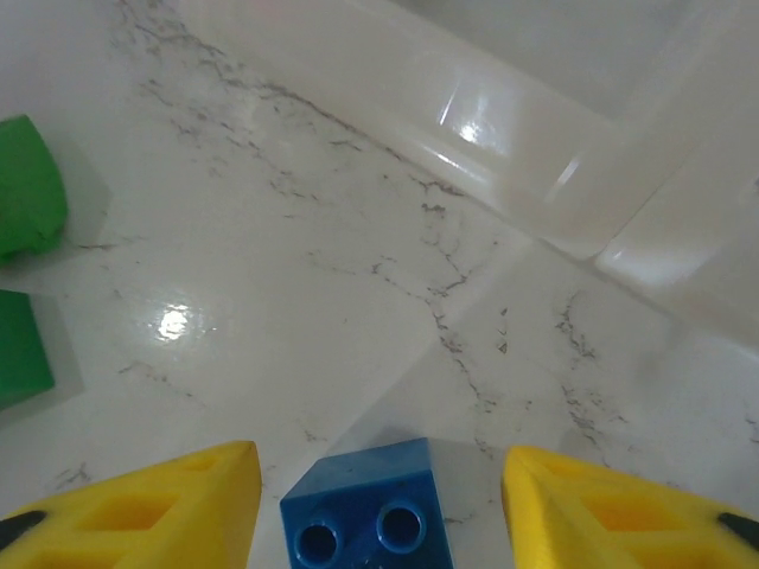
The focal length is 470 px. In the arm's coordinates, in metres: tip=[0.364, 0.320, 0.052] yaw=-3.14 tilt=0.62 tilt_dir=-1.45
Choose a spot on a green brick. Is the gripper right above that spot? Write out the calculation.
Green brick: at (25, 370)
Where the gripper would land: (382, 468)
Error right in the image ~ -0.103 m
Error up in the image ~ 0.019 m
Image right, in the arm's axes = (cos(yaw), sin(yaw)) = (cos(-3.14), sin(-3.14)) = (-1.000, -0.002)
Image up, in the arm's axes = (-sin(yaw), cos(yaw)) = (0.002, -1.000)
Move = error right * image right + error up * image up = -0.103 * (-1.000, -0.002) + 0.019 * (0.002, -1.000) = (0.103, -0.019) m
New position = tip + move = (0.364, 0.320) + (0.103, -0.019) = (0.467, 0.301) m
Distance to move = sqrt(0.103**2 + (-0.019)**2) = 0.105 m
Lined up (within 0.02 m)? 0.105 >= 0.02, so no
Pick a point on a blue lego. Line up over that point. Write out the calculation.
Blue lego: at (362, 510)
Where the gripper would land: (382, 468)
Error right in the image ~ -0.003 m
Error up in the image ~ -0.007 m
Image right, in the arm's axes = (cos(yaw), sin(yaw)) = (cos(-3.14), sin(-3.14)) = (-1.000, -0.002)
Image up, in the arm's axes = (-sin(yaw), cos(yaw)) = (0.002, -1.000)
Move = error right * image right + error up * image up = -0.003 * (-1.000, -0.002) + (-0.007) * (0.002, -1.000) = (0.003, 0.007) m
New position = tip + move = (0.364, 0.320) + (0.003, 0.007) = (0.367, 0.327) m
Distance to move = sqrt(0.003**2 + 0.007**2) = 0.008 m
Lined up before the move (within 0.02 m)? 0.008 < 0.02, so yes
